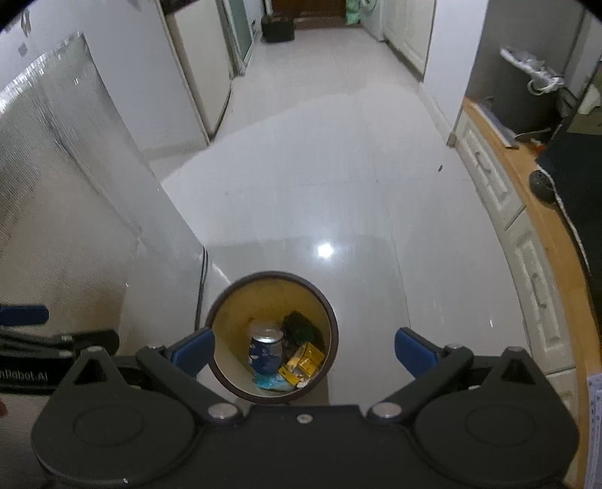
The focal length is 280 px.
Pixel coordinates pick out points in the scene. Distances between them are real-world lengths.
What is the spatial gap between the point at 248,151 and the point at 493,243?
3.363 feet

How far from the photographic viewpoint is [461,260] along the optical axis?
2.675 ft

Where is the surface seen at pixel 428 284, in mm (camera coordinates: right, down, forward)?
(361, 70, 789)

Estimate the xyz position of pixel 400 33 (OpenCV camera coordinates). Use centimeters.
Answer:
(59.8, -148.3, 129.7)

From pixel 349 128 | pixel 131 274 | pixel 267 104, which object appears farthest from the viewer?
pixel 267 104

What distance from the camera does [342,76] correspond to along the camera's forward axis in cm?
138.3

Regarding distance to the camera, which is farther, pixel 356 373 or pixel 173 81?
pixel 173 81

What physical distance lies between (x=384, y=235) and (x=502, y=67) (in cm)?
76.4

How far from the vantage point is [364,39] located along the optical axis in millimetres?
1733

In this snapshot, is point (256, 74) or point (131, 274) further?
point (256, 74)

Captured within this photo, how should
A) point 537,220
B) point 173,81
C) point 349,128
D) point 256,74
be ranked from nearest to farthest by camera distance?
point 537,220 → point 173,81 → point 349,128 → point 256,74

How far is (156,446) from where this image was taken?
0.039 m

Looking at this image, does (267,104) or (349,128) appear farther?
(267,104)

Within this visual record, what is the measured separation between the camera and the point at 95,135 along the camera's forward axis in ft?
1.100

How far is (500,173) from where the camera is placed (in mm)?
740

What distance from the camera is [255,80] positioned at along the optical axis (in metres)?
1.424

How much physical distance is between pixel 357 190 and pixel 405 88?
88.2 centimetres

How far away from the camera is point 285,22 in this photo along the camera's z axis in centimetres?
160.8

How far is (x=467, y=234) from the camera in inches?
33.73

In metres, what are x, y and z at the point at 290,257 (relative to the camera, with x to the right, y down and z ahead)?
(-0.054, -0.014, 0.859)

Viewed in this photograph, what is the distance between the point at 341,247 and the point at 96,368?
81.7 cm

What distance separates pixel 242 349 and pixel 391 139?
1.002 metres

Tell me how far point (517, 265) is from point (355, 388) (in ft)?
2.120
